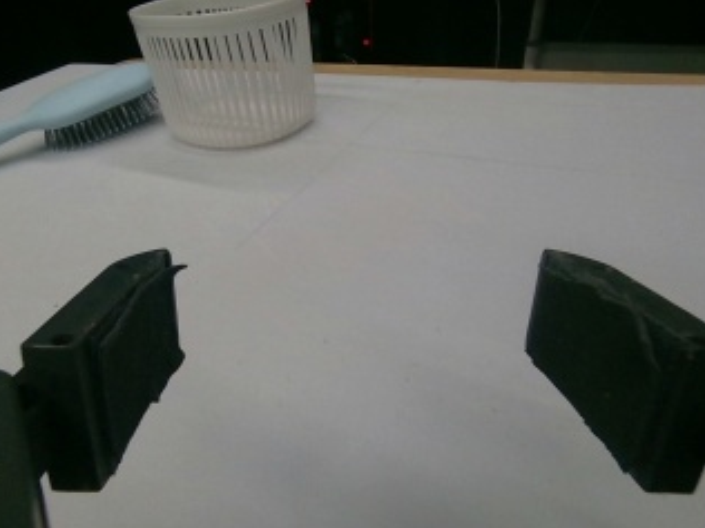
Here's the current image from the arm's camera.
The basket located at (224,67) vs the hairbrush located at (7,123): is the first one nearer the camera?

Yes

